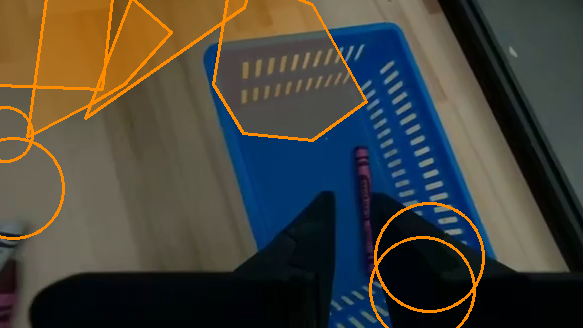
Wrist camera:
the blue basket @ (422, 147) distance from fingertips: 9.5 cm
